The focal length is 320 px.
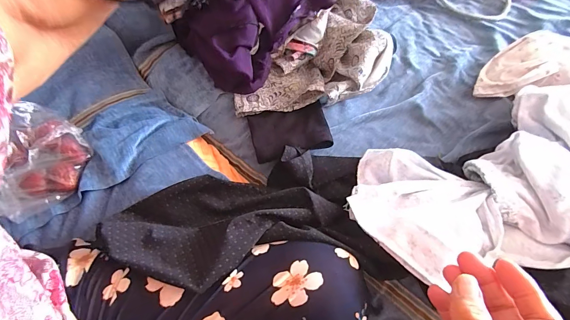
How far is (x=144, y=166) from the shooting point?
455 mm

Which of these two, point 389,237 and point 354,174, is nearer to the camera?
point 389,237

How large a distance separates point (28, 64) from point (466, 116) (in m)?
0.556

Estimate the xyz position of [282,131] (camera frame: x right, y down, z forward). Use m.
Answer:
(-0.003, -0.042, 0.480)

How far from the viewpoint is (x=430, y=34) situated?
2.052 feet

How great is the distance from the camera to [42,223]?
1.452 ft

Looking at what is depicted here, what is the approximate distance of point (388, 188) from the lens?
1.184 feet

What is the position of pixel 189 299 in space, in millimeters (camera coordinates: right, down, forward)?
(-94, 138, 312)

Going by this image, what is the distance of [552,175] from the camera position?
1.041ft

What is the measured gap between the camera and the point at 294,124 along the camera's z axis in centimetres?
48.5

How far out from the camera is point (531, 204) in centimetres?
31.8

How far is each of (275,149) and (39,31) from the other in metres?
0.286

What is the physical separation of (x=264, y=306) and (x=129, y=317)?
0.451 ft

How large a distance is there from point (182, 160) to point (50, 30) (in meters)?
0.213

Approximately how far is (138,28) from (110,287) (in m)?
0.442

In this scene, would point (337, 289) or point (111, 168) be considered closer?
point (337, 289)

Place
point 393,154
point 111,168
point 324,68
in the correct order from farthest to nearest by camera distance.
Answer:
point 324,68
point 111,168
point 393,154

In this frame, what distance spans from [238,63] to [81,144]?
25.4 cm

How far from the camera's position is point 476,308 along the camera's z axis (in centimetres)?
20.2

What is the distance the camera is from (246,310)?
0.299 meters

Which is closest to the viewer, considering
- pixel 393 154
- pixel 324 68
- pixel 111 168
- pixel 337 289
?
pixel 337 289

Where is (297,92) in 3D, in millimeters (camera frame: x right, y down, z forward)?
(19, -107, 516)

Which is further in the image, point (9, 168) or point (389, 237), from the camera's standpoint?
point (9, 168)
